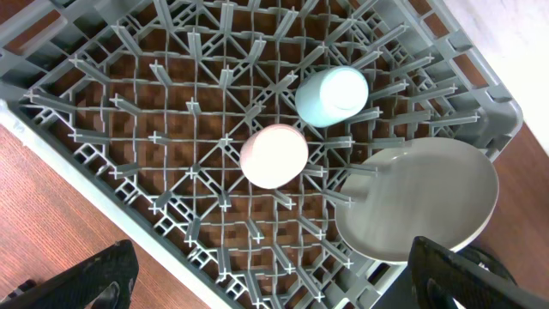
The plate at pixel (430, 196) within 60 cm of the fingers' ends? Yes.
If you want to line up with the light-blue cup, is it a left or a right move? Right.
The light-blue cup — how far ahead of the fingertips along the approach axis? 23.5 cm.
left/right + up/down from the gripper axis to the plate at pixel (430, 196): 19.4 cm right; 12.8 cm down.
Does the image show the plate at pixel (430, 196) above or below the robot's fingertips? Above.
